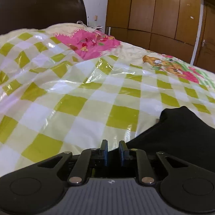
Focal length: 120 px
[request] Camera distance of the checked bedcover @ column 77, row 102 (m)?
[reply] Approx. 0.25 metres
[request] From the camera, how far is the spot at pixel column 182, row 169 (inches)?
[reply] Approx. 2 inches
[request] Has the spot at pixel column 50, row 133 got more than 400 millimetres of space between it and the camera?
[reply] No
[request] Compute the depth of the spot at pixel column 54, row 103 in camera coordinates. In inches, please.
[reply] Approx. 10 inches
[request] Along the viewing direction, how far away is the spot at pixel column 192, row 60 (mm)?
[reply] Approx. 1926 millimetres
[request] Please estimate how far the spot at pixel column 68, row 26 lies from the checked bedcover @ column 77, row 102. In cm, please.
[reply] Approx. 66 centimetres
